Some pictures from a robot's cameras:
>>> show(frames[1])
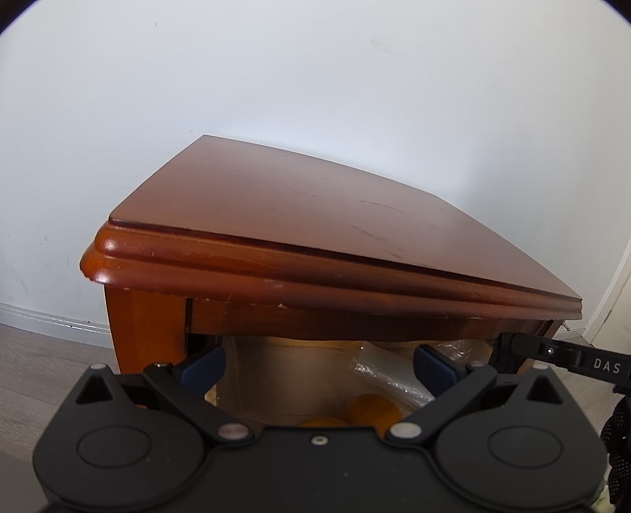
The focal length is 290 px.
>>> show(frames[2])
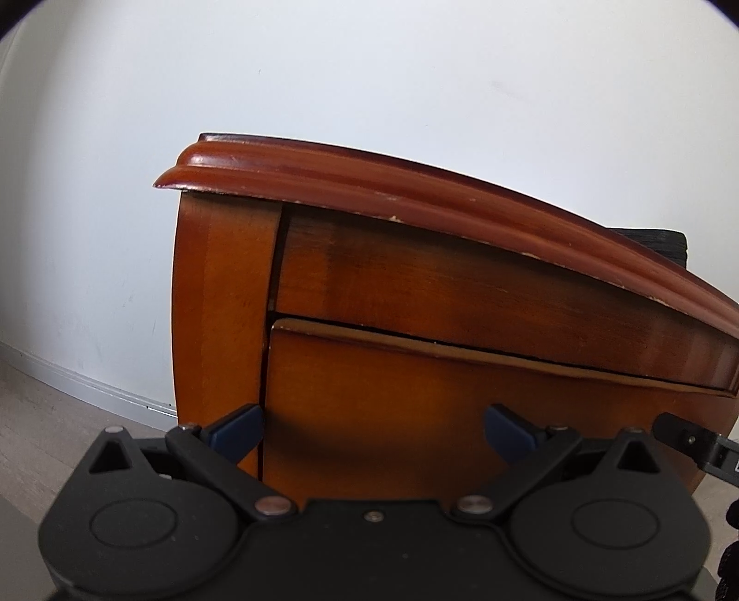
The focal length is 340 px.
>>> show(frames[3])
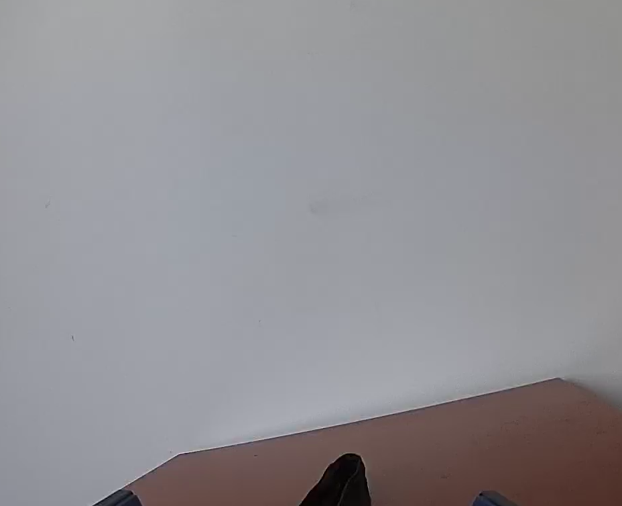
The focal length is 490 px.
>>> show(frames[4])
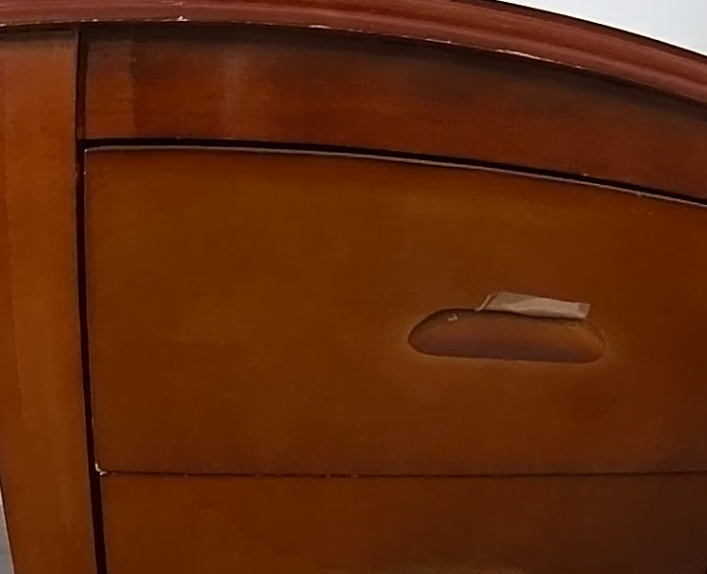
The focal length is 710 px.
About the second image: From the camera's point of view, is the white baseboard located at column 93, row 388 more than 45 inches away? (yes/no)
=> no
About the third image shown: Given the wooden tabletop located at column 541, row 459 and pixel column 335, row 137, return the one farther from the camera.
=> Pixel column 335, row 137 is more distant.
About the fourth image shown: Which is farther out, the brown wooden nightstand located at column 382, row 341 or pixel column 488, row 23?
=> The brown wooden nightstand located at column 382, row 341 is more distant.
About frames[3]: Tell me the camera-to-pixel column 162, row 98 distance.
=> Its depth is about 26.2 inches.
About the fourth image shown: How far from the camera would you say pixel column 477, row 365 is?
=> Around 13.4 inches.
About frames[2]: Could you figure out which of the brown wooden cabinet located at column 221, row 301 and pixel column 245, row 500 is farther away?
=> Probably the brown wooden cabinet located at column 221, row 301.
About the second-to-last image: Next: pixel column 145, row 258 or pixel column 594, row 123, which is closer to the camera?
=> Pixel column 594, row 123 is closer.
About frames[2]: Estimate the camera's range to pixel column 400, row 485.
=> Looks like 5.9 inches.
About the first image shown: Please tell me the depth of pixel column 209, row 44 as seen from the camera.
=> 14.4 inches.
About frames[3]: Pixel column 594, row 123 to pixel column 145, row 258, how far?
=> The distance is about 24.0 inches.
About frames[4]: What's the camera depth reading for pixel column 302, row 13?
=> Around 10.4 inches.
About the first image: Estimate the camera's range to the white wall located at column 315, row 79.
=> Approximately 17.1 inches.
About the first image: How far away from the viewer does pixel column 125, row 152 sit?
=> 16.4 inches.
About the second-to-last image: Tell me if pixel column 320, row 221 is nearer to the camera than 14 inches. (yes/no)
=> no
